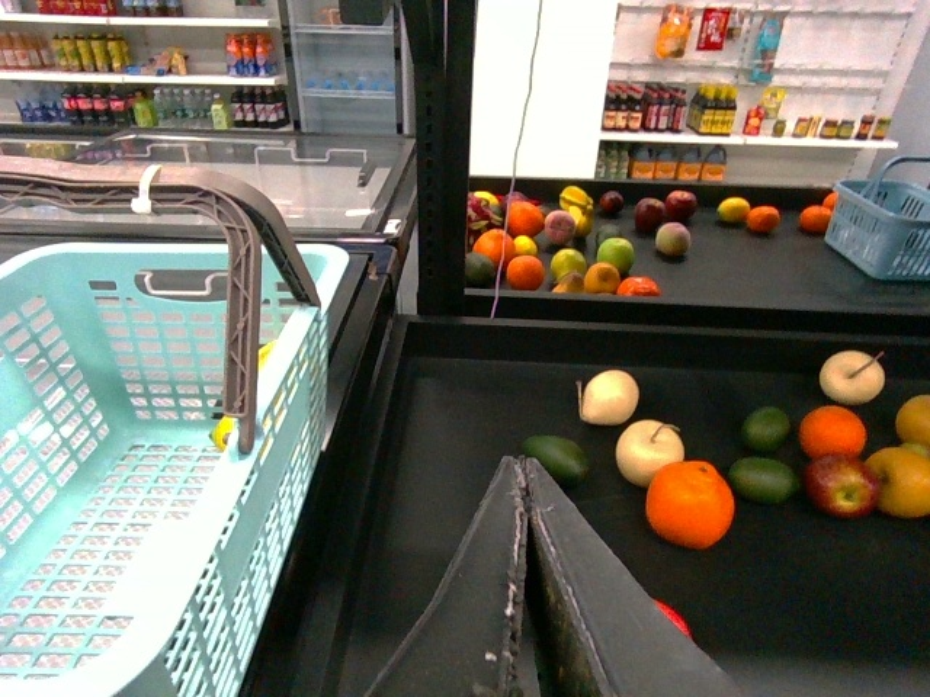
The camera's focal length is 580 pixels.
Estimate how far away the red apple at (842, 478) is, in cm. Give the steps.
Actual size ≈ 7.4 cm
Opposite edges: (842, 455), (842, 517)
Size in the image = 517 − 455 = 62 px
Depth = focal length × actual size ÷ size in the image = 580 × 7.4 ÷ 62 = 69.2 cm
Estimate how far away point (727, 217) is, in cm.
159.9
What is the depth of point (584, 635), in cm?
6.3
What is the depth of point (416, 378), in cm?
93.3
